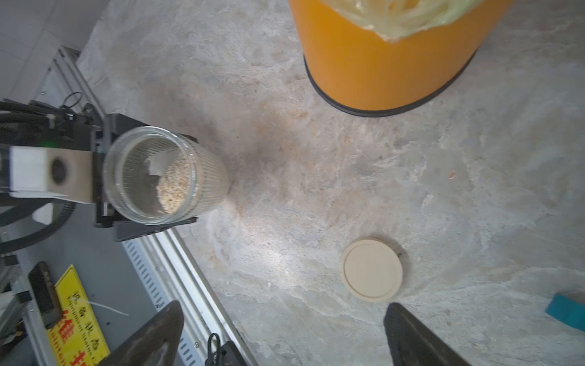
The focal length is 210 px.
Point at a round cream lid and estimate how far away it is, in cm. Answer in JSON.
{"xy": [371, 269], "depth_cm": 28.9}
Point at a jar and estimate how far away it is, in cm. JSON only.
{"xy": [164, 177], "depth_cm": 21.5}
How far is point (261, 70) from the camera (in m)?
0.37
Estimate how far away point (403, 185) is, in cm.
29.3
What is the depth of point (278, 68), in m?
0.36
